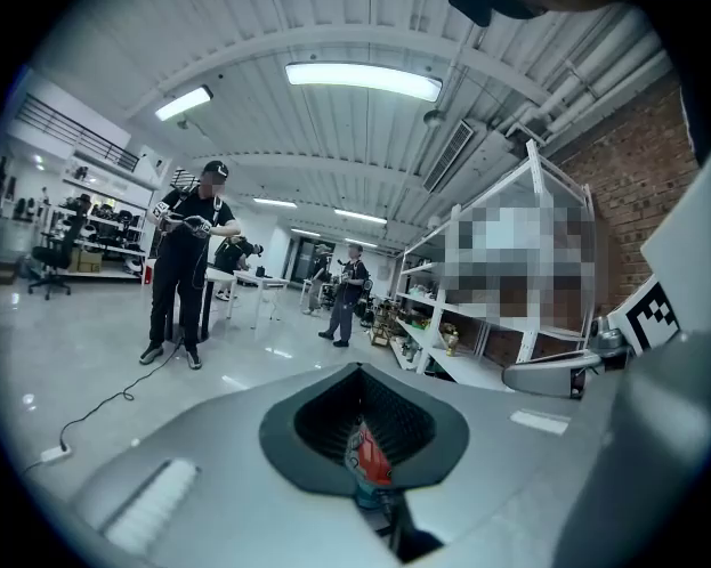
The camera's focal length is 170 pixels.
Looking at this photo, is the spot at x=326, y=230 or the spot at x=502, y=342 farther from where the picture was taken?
The spot at x=326, y=230 lies farther out.
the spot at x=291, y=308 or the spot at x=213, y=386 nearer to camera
Pretty sure it's the spot at x=213, y=386.
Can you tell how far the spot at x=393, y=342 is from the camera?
The depth is 9.2 ft.
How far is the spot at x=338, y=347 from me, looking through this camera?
I'd estimate 8.4 ft.
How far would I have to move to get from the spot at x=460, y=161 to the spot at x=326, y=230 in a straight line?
Somewhere around 13.1 ft.
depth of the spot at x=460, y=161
Its depth is about 5.1 ft.
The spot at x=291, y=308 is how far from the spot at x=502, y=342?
My estimate is 13.7 ft.
